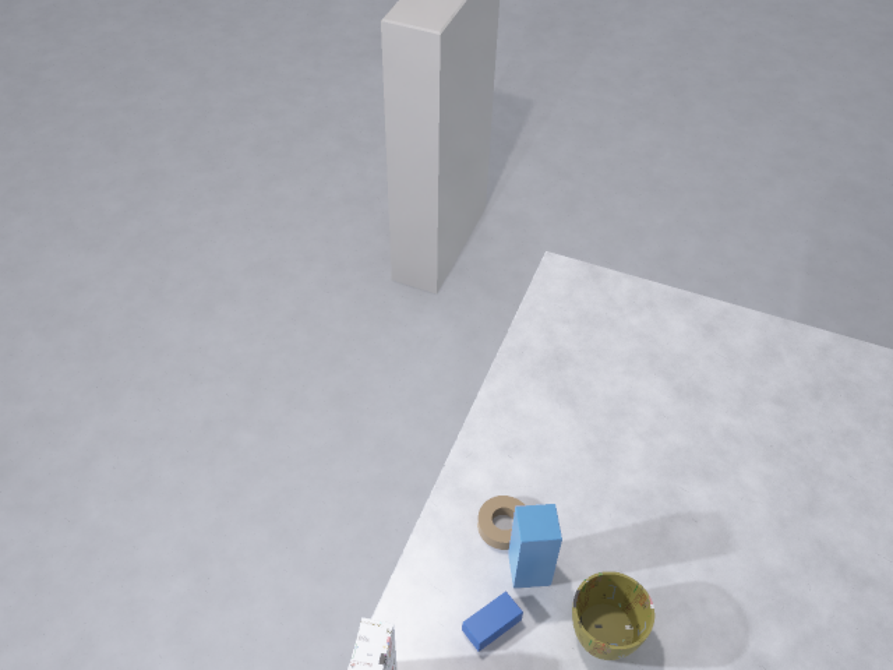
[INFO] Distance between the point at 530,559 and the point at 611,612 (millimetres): 126
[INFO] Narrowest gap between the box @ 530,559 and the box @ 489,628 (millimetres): 17
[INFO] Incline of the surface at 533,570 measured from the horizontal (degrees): 90
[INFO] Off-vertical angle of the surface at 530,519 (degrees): 90
